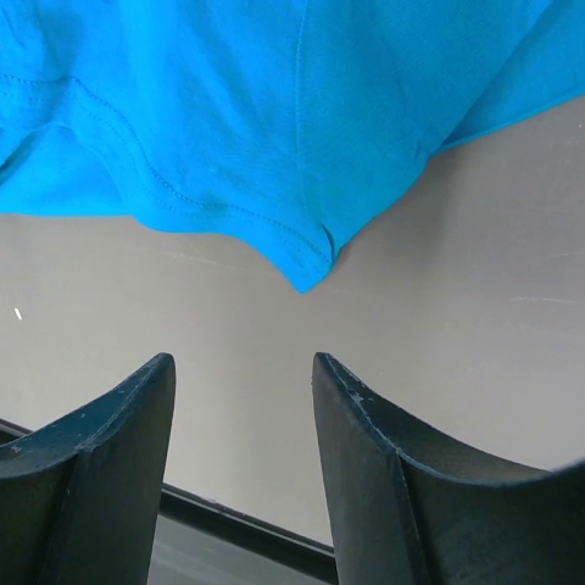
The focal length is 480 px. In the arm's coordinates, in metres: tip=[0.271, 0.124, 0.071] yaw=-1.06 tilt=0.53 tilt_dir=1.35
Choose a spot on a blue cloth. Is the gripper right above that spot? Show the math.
Blue cloth: at (269, 124)
Where the gripper would land: (299, 282)
Gap right in the image ≈ -0.005 m
Gap up in the image ≈ 0.066 m
Image right, in the arm's axes = (cos(yaw), sin(yaw)) = (cos(-1.06), sin(-1.06)) = (0.489, -0.872)
Image up, in the arm's axes = (-sin(yaw), cos(yaw)) = (0.872, 0.489)
Move = gap right * image right + gap up * image up = -0.005 * (0.489, -0.872) + 0.066 * (0.872, 0.489) = (0.055, 0.037) m
New position = tip + move = (0.271, 0.124) + (0.055, 0.037) = (0.326, 0.161) m
Length of the move = sqrt(0.055^2 + 0.037^2) = 0.066 m
Lined up (within 0.02 m)? 0.066 >= 0.02, so no
